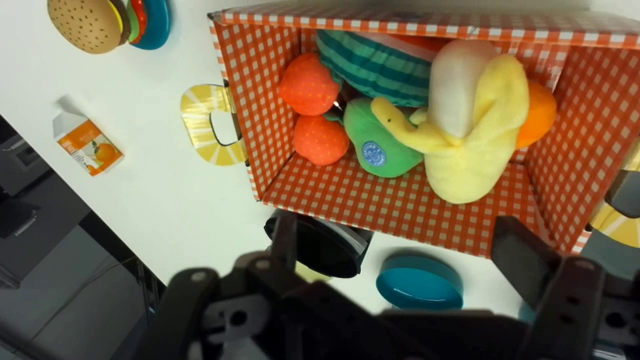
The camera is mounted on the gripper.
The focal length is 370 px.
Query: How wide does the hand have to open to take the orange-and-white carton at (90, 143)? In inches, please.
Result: 2.1 in.
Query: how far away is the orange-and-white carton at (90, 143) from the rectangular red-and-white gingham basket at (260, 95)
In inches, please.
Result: 14.5 in.
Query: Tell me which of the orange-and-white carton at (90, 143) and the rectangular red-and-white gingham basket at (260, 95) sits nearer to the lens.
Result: The rectangular red-and-white gingham basket.
